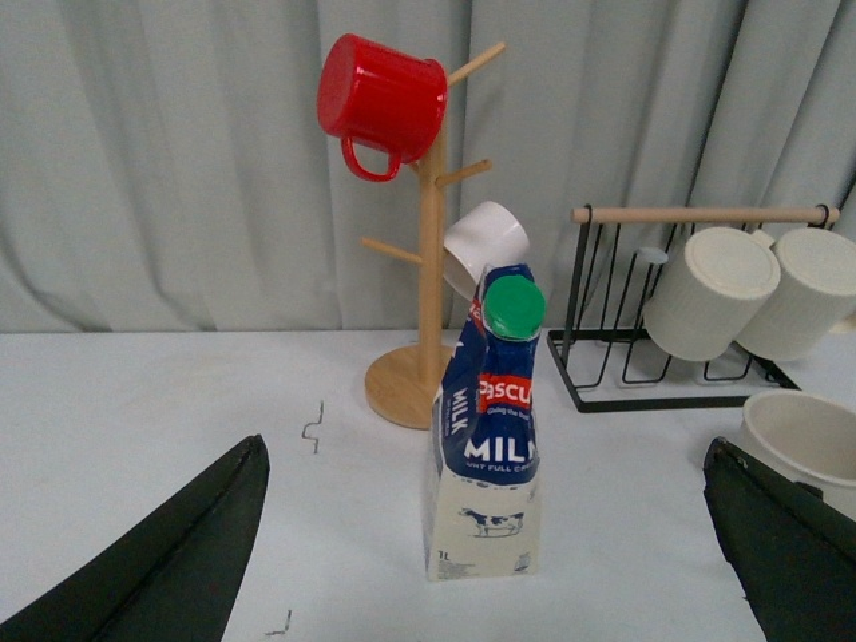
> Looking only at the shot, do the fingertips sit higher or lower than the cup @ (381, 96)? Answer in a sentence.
In the shot, the fingertips appear lower than the cup @ (381, 96).
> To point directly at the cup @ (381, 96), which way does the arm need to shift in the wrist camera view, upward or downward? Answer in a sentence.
To line up on the cup @ (381, 96), the camera view shows the gripper should go up.
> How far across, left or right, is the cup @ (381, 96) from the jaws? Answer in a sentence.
The side-to-side move that centers the gripper on the cup @ (381, 96) is 3.9 centimeters left.
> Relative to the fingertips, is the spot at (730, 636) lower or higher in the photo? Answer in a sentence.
The spot at (730, 636) is lower in the photo.
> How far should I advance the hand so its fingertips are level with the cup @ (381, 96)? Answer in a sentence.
Measured along the approach axis, the fingertips are short of the cup @ (381, 96) by 29.9 centimeters.
